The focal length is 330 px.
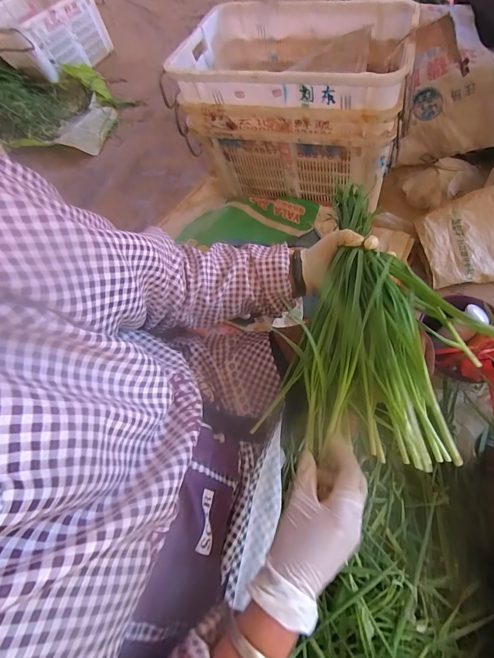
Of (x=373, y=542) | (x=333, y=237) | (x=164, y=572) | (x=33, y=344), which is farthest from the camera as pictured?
(x=373, y=542)

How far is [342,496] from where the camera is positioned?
0.33 meters

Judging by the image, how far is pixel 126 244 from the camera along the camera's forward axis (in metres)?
0.28

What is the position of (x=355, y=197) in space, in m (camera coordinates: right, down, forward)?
(0.183, -0.224, 0.499)

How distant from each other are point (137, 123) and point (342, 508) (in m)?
1.97

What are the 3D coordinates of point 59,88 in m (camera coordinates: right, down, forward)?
(-1.032, -1.393, 1.888)

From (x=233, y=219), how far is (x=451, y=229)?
810 millimetres

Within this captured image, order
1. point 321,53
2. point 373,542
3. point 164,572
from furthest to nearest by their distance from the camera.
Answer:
1. point 321,53
2. point 373,542
3. point 164,572

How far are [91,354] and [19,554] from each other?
11.2cm

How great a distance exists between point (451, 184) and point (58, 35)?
217.6cm

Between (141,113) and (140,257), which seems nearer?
(140,257)

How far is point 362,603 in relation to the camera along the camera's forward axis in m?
0.48

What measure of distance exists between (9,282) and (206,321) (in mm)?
309

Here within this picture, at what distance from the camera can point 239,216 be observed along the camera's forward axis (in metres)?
1.29

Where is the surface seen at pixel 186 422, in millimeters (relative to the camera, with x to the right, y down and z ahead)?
(-47, 75, 325)

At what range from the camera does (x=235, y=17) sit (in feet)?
3.23

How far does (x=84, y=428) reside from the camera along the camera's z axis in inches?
8.89

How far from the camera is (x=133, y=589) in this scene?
28.4 cm

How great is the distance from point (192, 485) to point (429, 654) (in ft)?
1.32

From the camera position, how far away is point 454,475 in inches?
24.57

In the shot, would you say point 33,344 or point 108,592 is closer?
point 33,344

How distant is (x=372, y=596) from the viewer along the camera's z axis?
493mm

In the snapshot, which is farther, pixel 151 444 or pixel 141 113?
pixel 141 113
